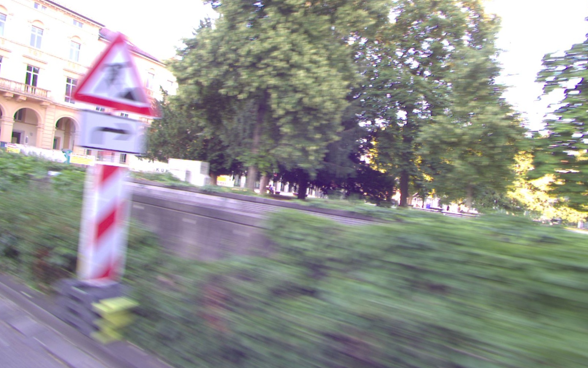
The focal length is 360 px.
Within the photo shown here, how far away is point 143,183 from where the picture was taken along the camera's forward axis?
34.9ft

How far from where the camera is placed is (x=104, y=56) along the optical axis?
10.4 ft

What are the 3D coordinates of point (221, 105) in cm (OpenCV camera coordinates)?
(-333, -347, 1687)

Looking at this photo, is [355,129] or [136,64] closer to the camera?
[136,64]

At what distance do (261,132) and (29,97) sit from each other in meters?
36.4

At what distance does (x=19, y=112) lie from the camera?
3916cm

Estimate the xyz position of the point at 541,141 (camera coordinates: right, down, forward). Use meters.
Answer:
(9.60, -1.59, 13.76)

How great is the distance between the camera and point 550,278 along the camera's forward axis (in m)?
2.14

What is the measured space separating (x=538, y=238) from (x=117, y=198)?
5667mm

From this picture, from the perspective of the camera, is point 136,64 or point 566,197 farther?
point 566,197

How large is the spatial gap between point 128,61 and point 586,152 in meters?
14.3

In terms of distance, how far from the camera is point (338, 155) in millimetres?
20805

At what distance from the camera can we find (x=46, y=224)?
408cm

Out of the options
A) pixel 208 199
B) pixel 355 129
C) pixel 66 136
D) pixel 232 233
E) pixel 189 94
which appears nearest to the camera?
pixel 232 233

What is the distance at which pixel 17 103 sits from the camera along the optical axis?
39.0 m

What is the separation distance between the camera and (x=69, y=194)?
5302mm

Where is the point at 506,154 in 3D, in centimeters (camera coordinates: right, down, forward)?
(877, -118, 1467)

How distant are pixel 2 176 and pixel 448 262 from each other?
7.54m

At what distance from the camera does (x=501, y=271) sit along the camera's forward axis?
233 centimetres

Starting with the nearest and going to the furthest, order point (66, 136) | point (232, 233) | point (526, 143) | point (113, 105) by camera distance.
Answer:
point (113, 105), point (232, 233), point (526, 143), point (66, 136)

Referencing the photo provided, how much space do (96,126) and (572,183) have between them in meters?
15.4

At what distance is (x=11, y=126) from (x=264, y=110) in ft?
122

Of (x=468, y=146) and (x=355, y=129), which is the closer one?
(x=468, y=146)
